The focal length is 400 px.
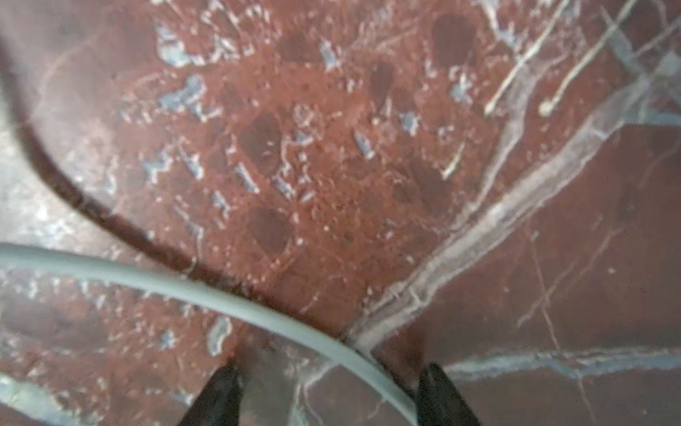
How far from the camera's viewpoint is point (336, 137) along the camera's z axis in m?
0.08

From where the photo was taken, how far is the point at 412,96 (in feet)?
0.26

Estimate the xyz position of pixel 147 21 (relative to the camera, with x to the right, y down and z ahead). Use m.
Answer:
(-0.036, -0.033, 0.070)

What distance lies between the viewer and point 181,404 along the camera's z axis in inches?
4.09

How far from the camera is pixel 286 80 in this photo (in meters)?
0.08

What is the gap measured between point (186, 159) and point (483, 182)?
2.50 inches

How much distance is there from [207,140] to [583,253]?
89 mm

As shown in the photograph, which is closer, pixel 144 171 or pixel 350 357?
pixel 144 171

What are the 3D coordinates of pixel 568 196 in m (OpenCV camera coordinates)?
(0.051, -0.004, 0.093)

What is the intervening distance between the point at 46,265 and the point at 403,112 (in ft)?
0.27

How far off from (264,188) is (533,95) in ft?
0.20

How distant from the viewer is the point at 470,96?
82mm

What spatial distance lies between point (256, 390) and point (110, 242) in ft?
0.16

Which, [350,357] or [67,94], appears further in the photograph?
[350,357]

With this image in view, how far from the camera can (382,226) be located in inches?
3.58

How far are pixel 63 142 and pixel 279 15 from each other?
0.160ft

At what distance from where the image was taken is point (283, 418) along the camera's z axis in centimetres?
10.9

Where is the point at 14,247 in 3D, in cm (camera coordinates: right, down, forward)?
(-6.9, 0.7, 8.4)

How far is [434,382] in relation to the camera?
3.63 inches

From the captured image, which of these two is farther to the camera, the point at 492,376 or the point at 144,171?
the point at 492,376

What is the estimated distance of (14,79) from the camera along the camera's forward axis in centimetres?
7.1
